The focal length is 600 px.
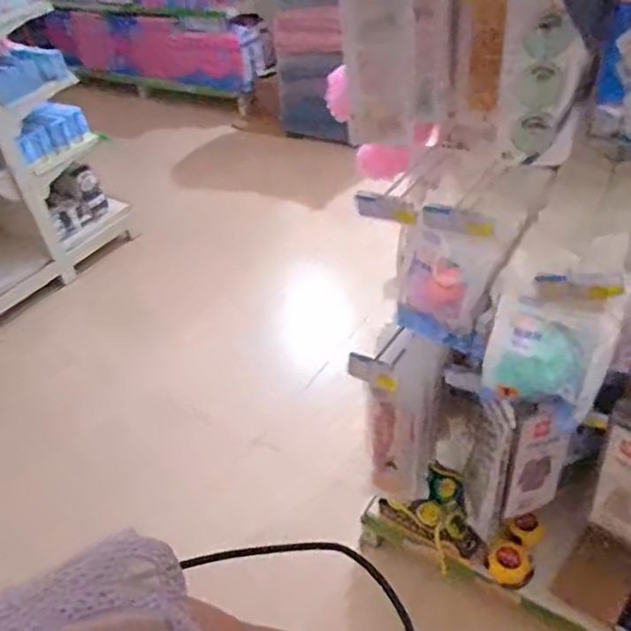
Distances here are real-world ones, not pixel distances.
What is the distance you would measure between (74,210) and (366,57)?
1893 millimetres

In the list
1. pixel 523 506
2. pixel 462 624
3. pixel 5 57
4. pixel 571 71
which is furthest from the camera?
pixel 5 57

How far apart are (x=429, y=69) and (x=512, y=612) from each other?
3.451ft

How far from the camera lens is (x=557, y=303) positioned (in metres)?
0.745

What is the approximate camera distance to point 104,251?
241.9 centimetres

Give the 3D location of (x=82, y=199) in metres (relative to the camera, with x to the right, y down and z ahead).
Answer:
(-0.938, -0.468, 2.404)

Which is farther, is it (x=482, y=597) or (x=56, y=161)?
(x=56, y=161)

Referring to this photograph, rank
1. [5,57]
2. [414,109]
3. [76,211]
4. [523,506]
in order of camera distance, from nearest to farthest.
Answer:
[414,109]
[523,506]
[5,57]
[76,211]

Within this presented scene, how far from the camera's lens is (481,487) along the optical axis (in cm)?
113.1

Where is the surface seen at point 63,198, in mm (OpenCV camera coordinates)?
(-988, -458, 2336)

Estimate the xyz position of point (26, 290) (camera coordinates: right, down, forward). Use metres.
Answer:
(-1.111, -0.097, 2.297)

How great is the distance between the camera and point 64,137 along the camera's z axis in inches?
85.30

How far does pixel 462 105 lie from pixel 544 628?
3.292 feet

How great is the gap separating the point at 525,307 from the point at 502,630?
31.35 inches

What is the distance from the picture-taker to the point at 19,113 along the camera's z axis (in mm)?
1996

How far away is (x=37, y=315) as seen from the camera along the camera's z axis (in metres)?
2.344

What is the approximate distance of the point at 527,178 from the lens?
0.897 meters

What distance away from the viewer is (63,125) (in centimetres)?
215.4

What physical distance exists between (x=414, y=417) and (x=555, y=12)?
0.686m

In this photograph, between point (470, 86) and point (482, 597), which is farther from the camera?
point (482, 597)

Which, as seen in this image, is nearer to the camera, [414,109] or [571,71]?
[571,71]

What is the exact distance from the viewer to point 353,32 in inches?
29.76

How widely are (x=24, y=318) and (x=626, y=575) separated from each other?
2.167 meters
